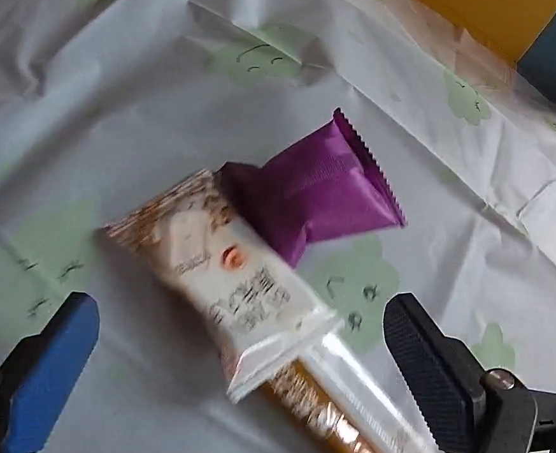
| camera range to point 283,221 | 15cm |
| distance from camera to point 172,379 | 14cm |
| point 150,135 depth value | 17cm |
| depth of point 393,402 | 16cm |
